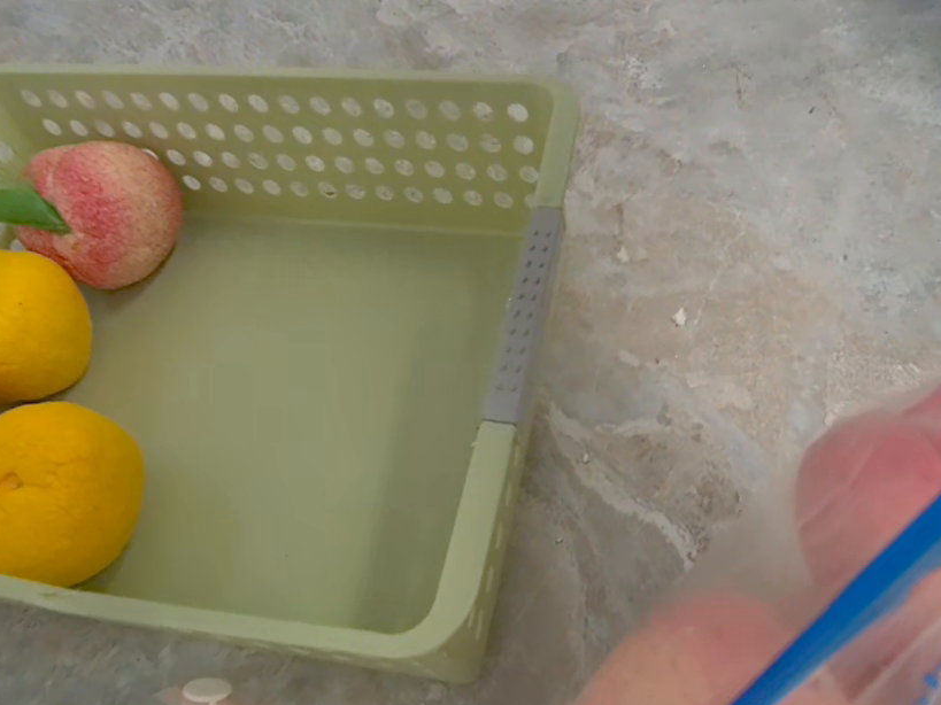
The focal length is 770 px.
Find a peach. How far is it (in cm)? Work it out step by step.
Location: (112, 190)
Edges: (91, 286), (113, 142)
Size in the image = sqrt((113 - 91)^2 + (286 - 142)^2) = 146 px
Physical size ≈ 6.3 cm
Distance from the camera = focal length * physical size / size in the image = 770 * 6.3 / 146 = 33.2 cm
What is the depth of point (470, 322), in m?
0.353
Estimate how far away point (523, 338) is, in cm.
24.7
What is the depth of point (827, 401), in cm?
31.5
